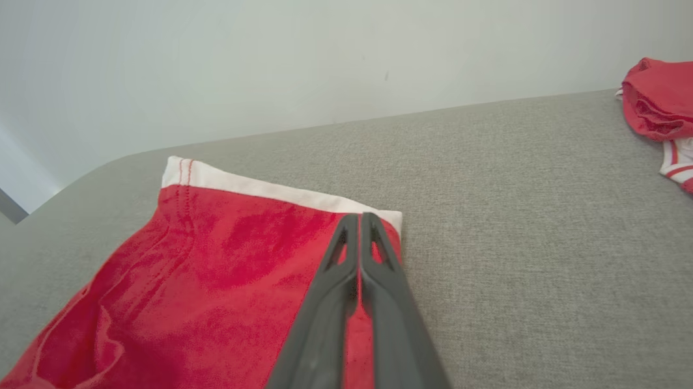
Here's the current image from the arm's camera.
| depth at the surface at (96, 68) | 71.2 cm |
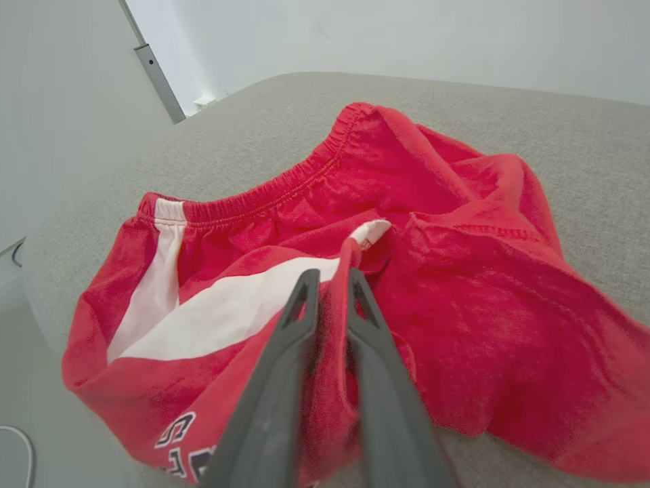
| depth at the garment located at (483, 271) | 11.7 cm |
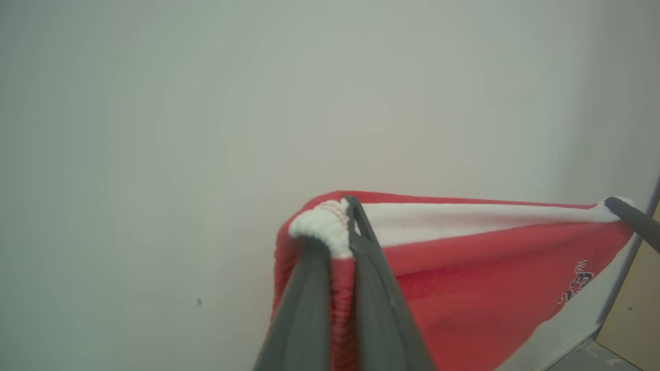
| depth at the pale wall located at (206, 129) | 22.2 cm |
